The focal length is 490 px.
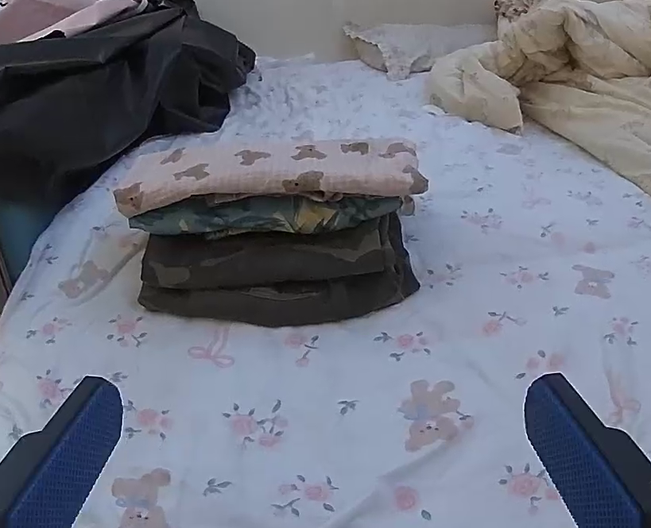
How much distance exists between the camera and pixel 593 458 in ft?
0.258

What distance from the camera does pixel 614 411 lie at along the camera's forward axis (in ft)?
1.160

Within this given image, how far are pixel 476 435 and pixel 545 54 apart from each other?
2.804 feet

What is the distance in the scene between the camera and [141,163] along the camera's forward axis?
0.565 metres

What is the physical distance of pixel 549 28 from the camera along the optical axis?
0.841 meters

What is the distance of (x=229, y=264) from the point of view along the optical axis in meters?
0.506

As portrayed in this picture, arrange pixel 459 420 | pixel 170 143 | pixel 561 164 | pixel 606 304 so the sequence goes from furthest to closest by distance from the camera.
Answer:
1. pixel 170 143
2. pixel 561 164
3. pixel 606 304
4. pixel 459 420

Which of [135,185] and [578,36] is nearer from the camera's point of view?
[135,185]

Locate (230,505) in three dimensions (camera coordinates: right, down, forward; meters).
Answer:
(-0.069, 0.177, 0.323)

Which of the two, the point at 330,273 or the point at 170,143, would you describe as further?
the point at 170,143

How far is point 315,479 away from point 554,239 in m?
0.423

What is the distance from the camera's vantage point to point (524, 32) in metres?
0.878

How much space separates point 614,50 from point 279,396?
91.0 centimetres

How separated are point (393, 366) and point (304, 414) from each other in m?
0.096

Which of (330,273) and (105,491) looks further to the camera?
(330,273)

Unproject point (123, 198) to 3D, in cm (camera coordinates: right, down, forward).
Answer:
(-21.9, -6.9, 49.7)

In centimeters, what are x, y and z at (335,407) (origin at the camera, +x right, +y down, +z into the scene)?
(0.9, 12.3, 40.5)

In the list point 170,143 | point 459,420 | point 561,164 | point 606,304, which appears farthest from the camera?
point 170,143

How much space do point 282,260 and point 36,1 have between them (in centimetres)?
106.0

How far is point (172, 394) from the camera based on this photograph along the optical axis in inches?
16.44

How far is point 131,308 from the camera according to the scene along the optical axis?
1.687ft

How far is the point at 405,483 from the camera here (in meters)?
0.337

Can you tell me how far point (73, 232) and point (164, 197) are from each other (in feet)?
0.691
